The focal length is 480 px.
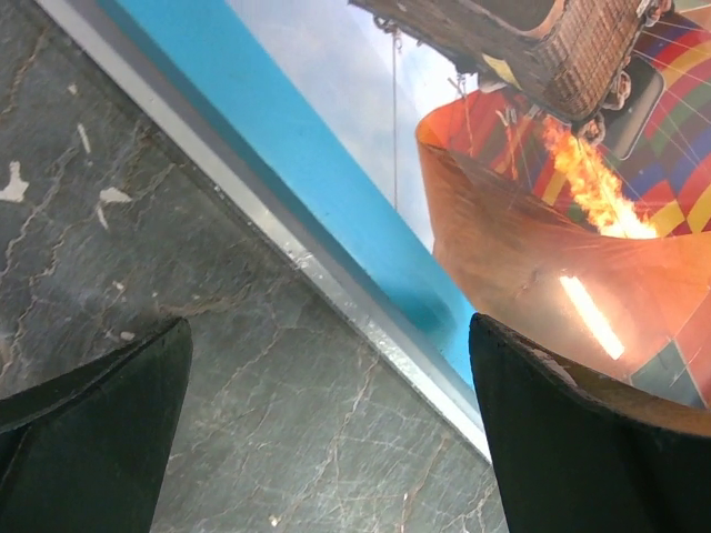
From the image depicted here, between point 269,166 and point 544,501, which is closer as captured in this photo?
point 544,501

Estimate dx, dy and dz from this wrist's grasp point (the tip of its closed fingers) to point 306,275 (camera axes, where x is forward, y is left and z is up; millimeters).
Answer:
(16, 8, 16)

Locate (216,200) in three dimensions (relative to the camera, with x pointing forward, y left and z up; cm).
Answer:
(14.8, 4.4, 2.1)

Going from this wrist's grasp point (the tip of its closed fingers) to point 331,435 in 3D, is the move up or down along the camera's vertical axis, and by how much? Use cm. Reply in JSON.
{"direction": "down", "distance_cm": 4.5}

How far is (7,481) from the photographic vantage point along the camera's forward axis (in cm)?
6.3

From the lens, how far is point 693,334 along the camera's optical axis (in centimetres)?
25.3

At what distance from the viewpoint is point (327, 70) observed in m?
0.149

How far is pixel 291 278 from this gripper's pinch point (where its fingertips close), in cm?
2.4

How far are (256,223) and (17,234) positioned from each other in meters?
0.067

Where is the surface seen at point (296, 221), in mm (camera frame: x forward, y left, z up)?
(156, 20, 15)

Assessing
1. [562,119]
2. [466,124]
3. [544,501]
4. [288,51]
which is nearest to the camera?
[544,501]

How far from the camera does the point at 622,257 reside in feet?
0.727

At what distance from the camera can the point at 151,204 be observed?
0.460 feet

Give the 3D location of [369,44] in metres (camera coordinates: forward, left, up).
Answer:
(0.154, -0.004, 0.071)

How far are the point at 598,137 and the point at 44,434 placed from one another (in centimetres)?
21.6

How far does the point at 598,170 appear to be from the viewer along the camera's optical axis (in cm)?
20.8

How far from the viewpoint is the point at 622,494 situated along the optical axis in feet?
0.237

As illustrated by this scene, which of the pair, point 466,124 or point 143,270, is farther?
point 466,124

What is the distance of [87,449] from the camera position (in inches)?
3.28

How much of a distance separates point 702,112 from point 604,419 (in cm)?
22.0

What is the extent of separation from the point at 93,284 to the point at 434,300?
0.363 feet

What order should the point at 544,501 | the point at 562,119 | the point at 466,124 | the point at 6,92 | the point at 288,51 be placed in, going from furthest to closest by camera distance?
the point at 562,119 > the point at 466,124 > the point at 288,51 > the point at 6,92 > the point at 544,501

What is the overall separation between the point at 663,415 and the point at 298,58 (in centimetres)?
12.8

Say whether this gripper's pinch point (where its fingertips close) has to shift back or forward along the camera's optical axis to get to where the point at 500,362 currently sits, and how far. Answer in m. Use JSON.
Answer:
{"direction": "back", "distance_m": 0.026}

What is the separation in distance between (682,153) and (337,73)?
177 mm

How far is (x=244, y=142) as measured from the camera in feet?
0.443
